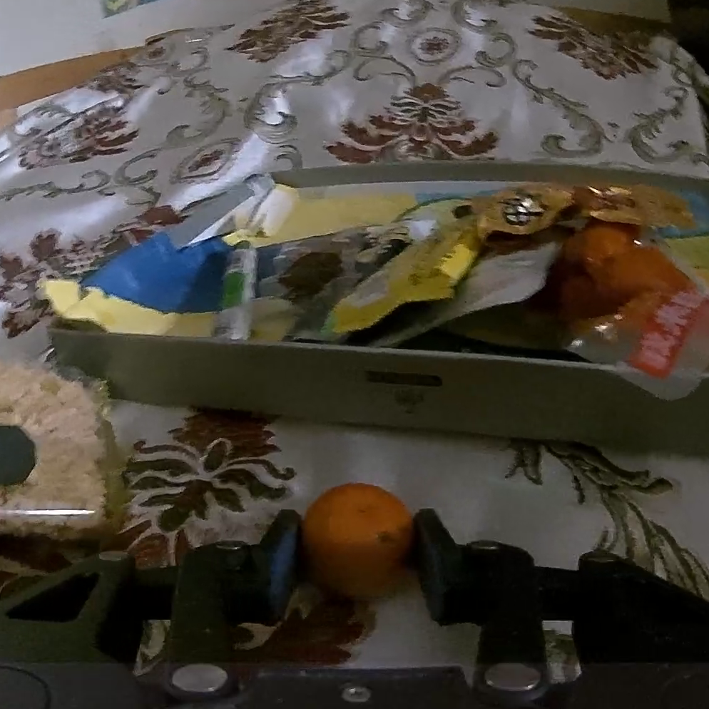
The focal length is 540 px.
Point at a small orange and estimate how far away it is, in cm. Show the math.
Location: (356, 529)
Edges: (303, 522), (405, 556)
Size in pixels = √((405 − 303)² + (556 − 522)²) = 108 px
Real size ≈ 2.6 cm
Depth = focal length × real size / size in pixels = 540 × 2.6 / 108 = 13.0 cm
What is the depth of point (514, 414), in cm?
16.9
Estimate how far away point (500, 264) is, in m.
0.191
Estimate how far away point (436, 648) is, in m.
0.132
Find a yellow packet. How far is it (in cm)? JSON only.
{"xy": [424, 275], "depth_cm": 19.0}
